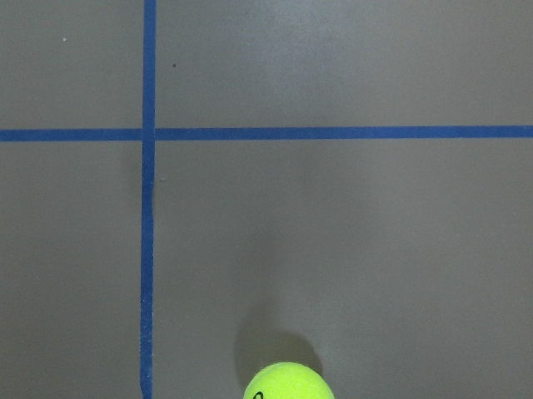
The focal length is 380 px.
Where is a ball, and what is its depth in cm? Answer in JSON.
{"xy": [286, 380], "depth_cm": 26.1}
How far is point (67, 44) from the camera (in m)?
0.316
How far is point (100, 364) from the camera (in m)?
0.308
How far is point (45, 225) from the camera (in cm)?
31.1
